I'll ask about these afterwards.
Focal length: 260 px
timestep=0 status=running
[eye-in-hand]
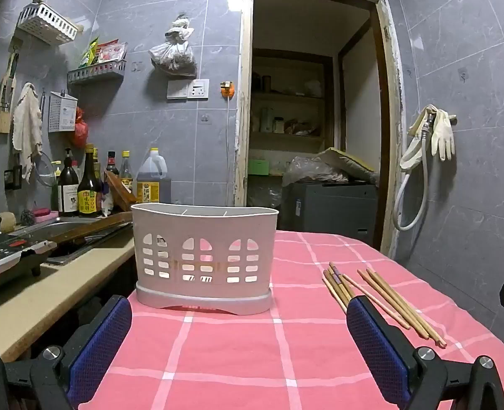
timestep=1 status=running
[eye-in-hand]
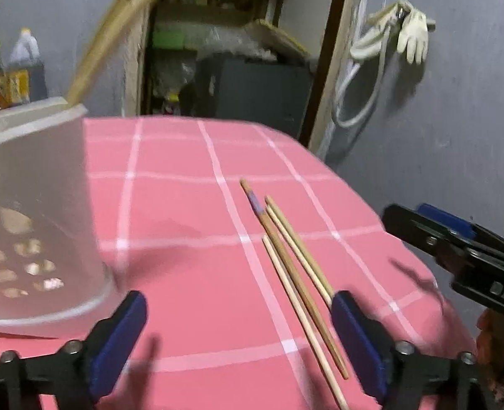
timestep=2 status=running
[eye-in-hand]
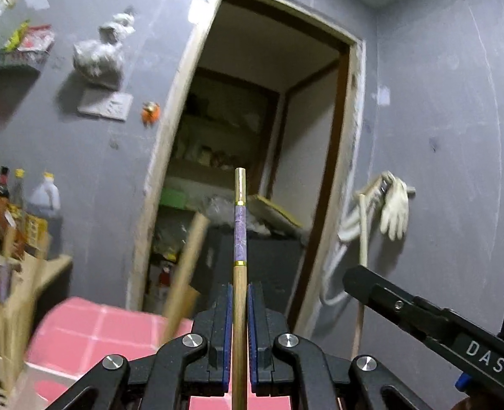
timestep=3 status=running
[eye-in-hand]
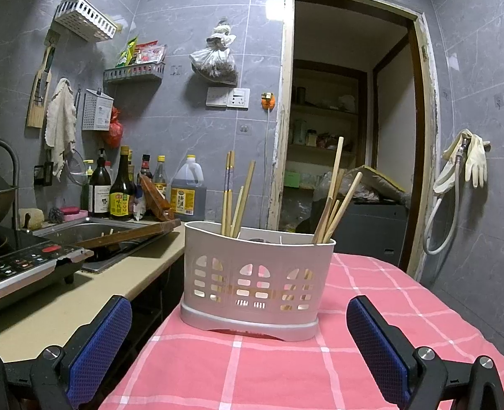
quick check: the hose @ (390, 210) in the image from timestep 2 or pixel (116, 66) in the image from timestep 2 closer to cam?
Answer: Pixel (116, 66) in the image from timestep 2
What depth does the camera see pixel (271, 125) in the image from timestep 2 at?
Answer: 219.8 cm
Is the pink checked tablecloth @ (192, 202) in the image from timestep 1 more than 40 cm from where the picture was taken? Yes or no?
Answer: No
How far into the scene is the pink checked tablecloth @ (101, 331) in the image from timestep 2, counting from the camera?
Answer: 34.9 cm
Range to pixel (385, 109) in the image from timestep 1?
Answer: 80.3 cm
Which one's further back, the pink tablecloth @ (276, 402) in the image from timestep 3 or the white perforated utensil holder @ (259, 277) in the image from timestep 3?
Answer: The white perforated utensil holder
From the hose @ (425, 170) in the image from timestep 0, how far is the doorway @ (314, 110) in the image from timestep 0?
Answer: 158.2 cm
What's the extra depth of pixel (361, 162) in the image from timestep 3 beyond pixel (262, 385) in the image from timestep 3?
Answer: 195.7 cm
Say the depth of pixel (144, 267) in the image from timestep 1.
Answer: 18.0 cm
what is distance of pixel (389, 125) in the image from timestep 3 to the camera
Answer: 174.3 cm
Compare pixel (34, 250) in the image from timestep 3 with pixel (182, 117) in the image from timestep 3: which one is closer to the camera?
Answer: Pixel (34, 250) in the image from timestep 3
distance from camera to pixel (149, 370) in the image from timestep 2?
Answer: 5.9 cm
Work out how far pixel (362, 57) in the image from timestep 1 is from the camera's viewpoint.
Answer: 69.6 cm
